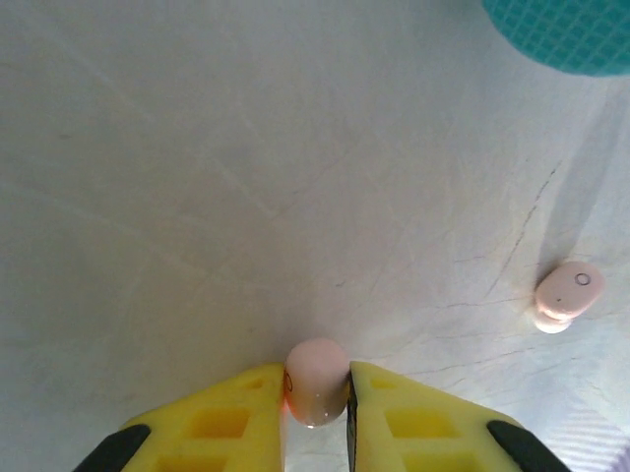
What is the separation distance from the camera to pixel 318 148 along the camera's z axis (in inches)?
2.93

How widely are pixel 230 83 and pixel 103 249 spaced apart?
0.04 metres

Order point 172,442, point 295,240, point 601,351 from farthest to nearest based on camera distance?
point 601,351, point 295,240, point 172,442

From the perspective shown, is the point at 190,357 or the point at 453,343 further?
the point at 453,343

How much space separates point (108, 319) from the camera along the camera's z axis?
7.1 cm

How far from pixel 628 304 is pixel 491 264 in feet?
0.40

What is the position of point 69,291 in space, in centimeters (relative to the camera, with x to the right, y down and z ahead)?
(-4.1, 0.9, 6.6)

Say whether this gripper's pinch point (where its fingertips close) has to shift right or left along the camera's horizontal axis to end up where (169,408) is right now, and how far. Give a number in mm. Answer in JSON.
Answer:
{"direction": "left", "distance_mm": 27}

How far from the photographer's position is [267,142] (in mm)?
69

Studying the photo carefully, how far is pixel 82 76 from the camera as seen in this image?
0.05 m

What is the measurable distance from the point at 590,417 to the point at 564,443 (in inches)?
0.94

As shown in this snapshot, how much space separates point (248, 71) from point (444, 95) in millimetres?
43

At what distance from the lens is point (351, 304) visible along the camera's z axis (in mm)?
98

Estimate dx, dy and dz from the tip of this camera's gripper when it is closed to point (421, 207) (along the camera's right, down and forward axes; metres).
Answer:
(0.026, -0.042, 0.001)

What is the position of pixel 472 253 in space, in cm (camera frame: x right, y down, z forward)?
(4.7, 0.5, 11.1)

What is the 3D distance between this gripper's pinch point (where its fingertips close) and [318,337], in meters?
0.01

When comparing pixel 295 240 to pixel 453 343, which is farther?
pixel 453 343

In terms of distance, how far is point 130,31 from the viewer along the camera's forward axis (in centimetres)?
5.3

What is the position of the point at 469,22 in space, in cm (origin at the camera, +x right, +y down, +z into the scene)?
(3.2, -4.3, 7.7)

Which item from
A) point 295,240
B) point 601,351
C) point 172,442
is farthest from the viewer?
point 601,351

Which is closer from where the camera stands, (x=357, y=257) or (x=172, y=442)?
(x=172, y=442)

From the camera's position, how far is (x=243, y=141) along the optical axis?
0.221ft

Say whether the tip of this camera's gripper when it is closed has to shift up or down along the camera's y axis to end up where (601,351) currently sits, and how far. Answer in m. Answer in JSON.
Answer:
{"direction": "down", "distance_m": 0.025}

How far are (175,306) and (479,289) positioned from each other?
92mm

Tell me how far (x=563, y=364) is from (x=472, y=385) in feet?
0.22

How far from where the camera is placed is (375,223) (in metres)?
0.09

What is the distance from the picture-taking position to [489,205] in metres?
0.10
